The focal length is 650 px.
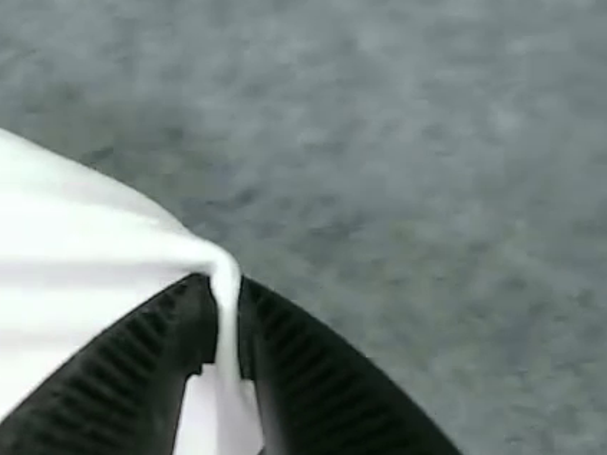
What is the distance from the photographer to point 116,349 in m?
0.106

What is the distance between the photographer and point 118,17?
15.3 centimetres

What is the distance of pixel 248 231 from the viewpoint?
172 millimetres

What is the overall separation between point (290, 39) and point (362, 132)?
3.0cm

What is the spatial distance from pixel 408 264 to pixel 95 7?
105 mm

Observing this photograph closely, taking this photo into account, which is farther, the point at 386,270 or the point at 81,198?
the point at 386,270

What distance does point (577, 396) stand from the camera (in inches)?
7.95

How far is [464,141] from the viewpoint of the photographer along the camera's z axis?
176 millimetres

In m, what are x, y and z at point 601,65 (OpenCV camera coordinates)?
(0.079, -0.043, 0.178)

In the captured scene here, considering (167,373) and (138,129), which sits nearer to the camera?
(167,373)

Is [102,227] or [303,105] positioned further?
[303,105]

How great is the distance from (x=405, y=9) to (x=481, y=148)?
0.139 ft

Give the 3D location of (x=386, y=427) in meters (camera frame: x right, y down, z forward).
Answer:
(0.012, 0.028, 0.094)

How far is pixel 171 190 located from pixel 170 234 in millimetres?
25

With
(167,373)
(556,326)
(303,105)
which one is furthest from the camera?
(556,326)

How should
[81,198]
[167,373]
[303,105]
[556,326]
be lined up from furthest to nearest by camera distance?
[556,326], [303,105], [81,198], [167,373]

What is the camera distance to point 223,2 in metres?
0.156

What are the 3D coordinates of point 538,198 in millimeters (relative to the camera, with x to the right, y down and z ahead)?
(65, -8, 184)

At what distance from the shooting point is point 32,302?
0.149m

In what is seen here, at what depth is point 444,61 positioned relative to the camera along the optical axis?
0.556 feet

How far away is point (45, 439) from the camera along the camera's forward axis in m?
0.086

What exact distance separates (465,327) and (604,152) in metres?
0.062
